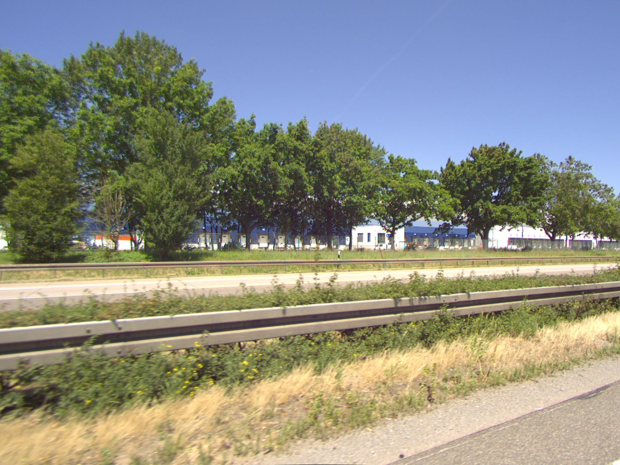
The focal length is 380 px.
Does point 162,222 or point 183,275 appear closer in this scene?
point 183,275

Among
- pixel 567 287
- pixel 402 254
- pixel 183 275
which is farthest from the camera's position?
pixel 402 254

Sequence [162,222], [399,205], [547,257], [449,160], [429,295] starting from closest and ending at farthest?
[429,295] < [162,222] < [547,257] < [399,205] < [449,160]

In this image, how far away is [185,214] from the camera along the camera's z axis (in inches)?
954

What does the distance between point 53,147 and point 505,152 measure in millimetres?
54338

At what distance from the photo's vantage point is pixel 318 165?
36990 mm

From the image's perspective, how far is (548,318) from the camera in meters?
6.18

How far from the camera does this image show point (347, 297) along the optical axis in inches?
172

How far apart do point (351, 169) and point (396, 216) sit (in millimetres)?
12346

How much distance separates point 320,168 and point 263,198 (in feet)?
20.5

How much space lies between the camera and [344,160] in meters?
40.1

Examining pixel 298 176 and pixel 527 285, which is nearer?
pixel 527 285

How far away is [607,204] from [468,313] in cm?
7425

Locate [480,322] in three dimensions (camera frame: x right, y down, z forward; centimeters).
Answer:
(233, 118, 512)

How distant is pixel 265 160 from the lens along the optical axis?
34.3 m

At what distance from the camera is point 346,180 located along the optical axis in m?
40.6

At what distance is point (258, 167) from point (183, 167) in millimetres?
10913

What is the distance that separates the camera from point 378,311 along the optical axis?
4547 mm

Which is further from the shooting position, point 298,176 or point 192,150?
point 298,176

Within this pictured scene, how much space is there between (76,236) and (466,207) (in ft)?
163

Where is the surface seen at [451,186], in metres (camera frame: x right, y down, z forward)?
(22.02, -6.88, 58.68)

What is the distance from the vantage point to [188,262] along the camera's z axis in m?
21.1

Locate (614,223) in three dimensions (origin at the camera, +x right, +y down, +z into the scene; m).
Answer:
(61.96, -1.78, 75.46)
